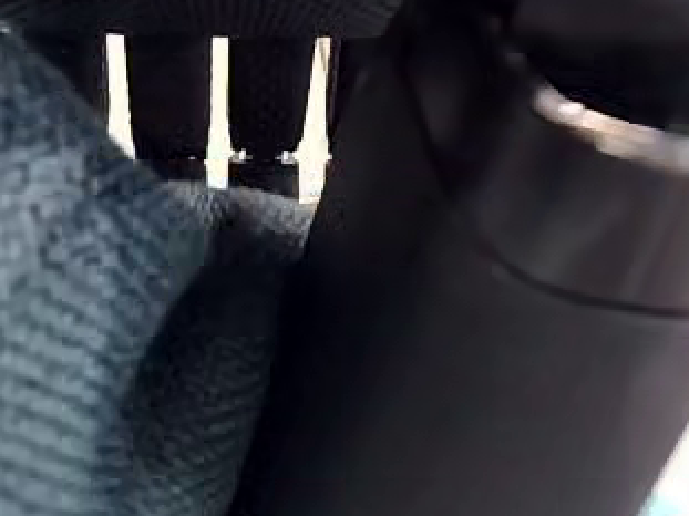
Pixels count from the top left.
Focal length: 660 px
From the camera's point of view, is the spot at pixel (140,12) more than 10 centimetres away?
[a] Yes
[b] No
[b] No
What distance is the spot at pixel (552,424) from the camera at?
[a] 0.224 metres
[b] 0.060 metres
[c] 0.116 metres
[b] 0.060 metres
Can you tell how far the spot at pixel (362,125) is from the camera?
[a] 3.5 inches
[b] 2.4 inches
[b] 2.4 inches
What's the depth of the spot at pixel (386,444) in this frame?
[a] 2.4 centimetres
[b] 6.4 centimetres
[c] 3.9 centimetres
[b] 6.4 centimetres
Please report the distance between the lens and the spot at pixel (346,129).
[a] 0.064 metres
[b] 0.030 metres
[a] 0.064 metres
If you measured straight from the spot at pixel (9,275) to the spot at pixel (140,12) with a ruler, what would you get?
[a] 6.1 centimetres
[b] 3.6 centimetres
[b] 3.6 centimetres
